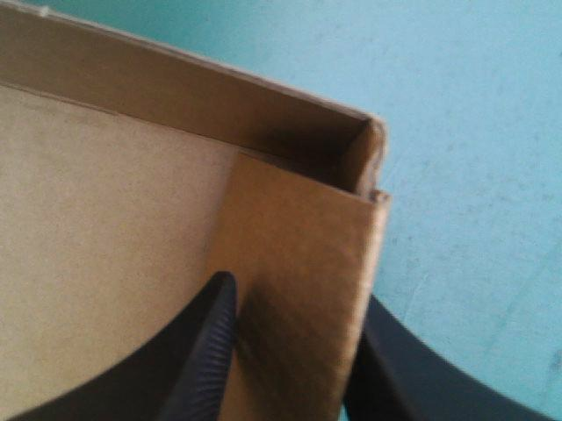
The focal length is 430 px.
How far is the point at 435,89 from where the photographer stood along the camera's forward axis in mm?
210

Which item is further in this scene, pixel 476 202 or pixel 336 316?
pixel 476 202

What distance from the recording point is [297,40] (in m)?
0.212

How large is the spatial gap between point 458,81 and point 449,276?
0.094 meters

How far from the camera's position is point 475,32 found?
212 millimetres

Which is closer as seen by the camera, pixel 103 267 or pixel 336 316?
pixel 336 316

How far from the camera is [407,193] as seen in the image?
20.7cm

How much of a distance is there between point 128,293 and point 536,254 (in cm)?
19.1

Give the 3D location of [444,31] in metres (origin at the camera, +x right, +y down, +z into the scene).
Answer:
(0.080, -0.077, 0.212)

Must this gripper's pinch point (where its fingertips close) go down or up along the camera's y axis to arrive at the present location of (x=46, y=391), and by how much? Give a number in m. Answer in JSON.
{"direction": "down", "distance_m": 0.061}

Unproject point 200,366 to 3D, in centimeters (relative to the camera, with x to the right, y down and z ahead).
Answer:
(-1.3, 3.0, 7.4)

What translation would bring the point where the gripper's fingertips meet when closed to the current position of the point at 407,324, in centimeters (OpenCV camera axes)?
(5.8, 3.0, 8.1)

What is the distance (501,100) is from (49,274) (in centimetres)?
22.8

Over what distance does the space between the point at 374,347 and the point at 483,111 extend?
0.164 metres

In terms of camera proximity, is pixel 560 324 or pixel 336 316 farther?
pixel 560 324

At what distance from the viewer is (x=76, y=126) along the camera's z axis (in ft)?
0.666

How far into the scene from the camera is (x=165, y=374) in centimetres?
7.1

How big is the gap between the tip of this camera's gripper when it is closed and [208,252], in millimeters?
88

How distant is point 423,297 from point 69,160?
177mm

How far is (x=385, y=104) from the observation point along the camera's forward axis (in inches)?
8.25

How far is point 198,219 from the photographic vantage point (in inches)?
8.03

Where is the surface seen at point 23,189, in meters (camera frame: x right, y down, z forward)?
(-0.119, 0.000, 0.202)

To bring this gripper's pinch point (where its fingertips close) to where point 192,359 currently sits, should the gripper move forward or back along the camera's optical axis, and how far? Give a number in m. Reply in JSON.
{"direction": "back", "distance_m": 0.046}

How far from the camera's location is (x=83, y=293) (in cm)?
20.3

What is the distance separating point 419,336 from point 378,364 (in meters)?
0.141
